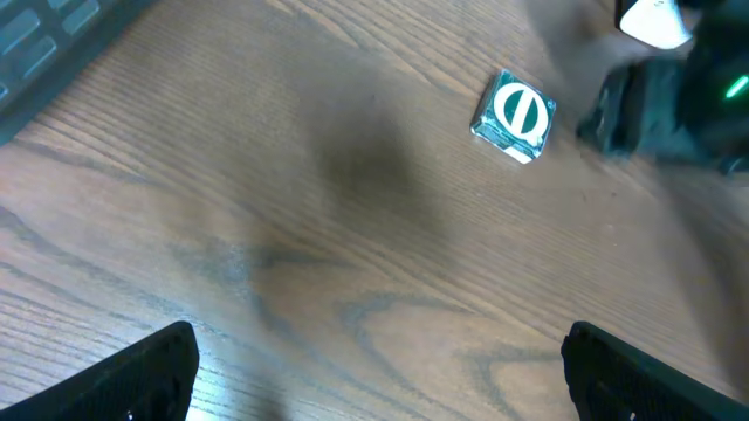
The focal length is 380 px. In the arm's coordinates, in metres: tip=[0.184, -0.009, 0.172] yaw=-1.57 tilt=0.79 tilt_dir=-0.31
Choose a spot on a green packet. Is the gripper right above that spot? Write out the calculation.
Green packet: at (516, 110)
Spot straight below the gripper: (298, 329)
Error right in the picture ≈ 0.175 m
Error up in the picture ≈ 0.185 m
Picture right, in the arm's axes = (cos(yaw), sin(yaw)) = (cos(-1.57), sin(-1.57)) = (0.001, -1.000)
Picture up, in the arm's axes = (-sin(yaw), cos(yaw)) = (1.000, 0.001)
Move = error right × picture right + error up × picture up = 0.175 × (0.001, -1.000) + 0.185 × (1.000, 0.001) = (0.185, -0.175) m
Target = tip + move = (0.184, -0.009) + (0.185, -0.175) = (0.369, -0.184) m
Distance to move = √(0.185² + (-0.175)²) = 0.255 m
Lined up (within 0.02 m)? 0.255 ≥ 0.02, so no
